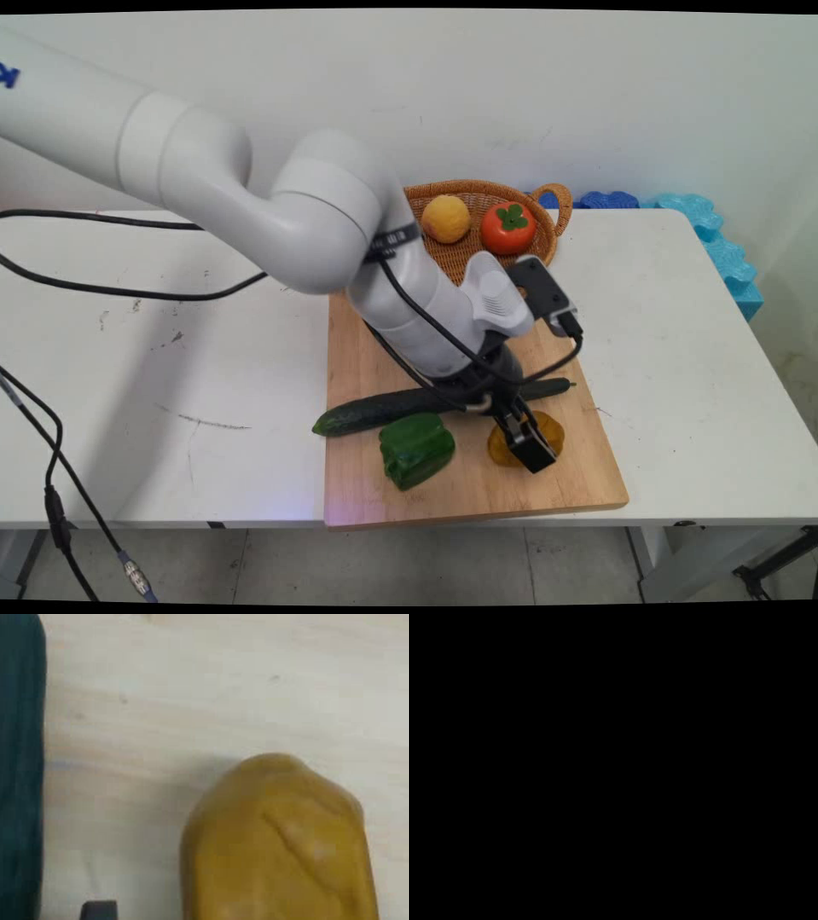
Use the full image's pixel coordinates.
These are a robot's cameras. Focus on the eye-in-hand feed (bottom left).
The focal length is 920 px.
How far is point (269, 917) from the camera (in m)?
0.214
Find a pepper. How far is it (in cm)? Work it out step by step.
Position in the image: (284, 913)
Opposite edges: (186, 918), (378, 911)
Apparent size = sqrt((378 - 186)^2 + (918 - 911)^2) = 192 px
Actual size ≈ 4.5 cm
Distance from the camera = focal length * actual size / apparent size = 920 * 4.5 / 192 = 21.6 cm
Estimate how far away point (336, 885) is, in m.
0.215
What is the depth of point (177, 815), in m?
0.270
